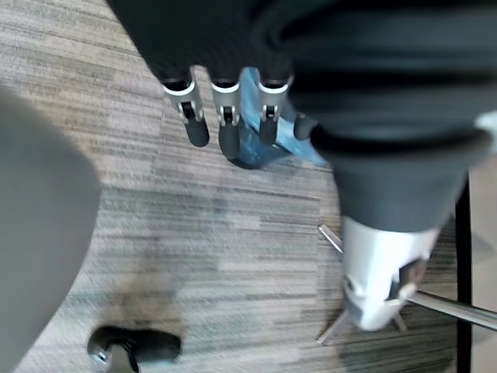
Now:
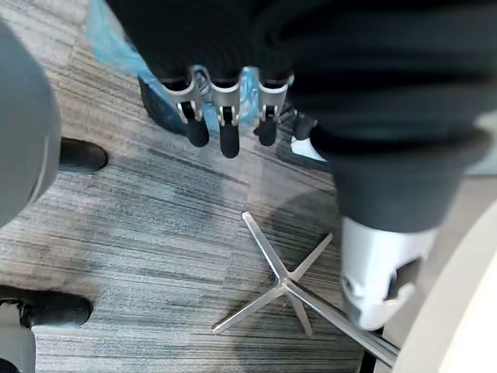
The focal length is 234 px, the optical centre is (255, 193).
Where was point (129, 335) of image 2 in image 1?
[249, 358]
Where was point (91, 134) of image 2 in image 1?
[189, 187]
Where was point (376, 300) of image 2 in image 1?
on the gripper
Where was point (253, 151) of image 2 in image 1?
[315, 168]
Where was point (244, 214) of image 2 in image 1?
[321, 228]
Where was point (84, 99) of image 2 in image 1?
[178, 159]
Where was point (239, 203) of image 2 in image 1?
[314, 218]
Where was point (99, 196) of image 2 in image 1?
[204, 238]
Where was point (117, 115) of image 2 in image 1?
[204, 166]
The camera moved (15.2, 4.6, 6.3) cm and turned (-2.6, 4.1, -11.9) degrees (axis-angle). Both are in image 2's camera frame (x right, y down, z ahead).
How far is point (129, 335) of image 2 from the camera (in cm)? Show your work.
Same point in image 1: (249, 358)
Lens distortion: small
With the camera's turn undone = (249, 358) rotated by (2.6, -4.1, 11.9) degrees = (201, 338)
Parallax in x = 201 - 129 = 72 px
Pixels from centre = 201 - 255 = -54 px
Depth = (focal length * move right - pixels from centre * move ahead) / parallax = (234 * 15.2 - (-54) * 6.3) / 72 = (3556.8 - (-340.2)) / 72 = 3897 / 72 = 54.1 cm
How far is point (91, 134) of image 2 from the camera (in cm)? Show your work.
Same point in image 1: (189, 187)
Lens distortion: small
With the camera's turn undone = (189, 187) rotated by (2.6, -4.1, 11.9) degrees = (174, 161)
Parallax in x = 174 - 91 = 83 px
Pixels from centre = 174 - 255 = -81 px
Depth = (focal length * move right - pixels from centre * move ahead) / parallax = (234 * 15.2 - (-81) * 6.3) / 83 = (3556.8 - (-510.3)) / 83 = 4067.1 / 83 = 49.0 cm
